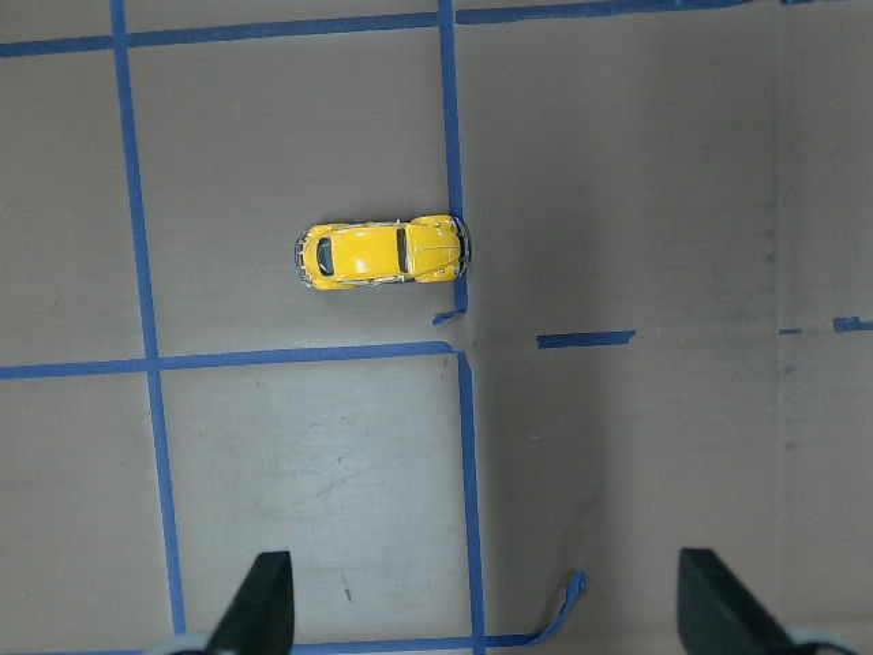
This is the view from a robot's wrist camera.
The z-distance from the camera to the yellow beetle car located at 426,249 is 44.8 centimetres.
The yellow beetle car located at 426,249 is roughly 4.2 centimetres across.
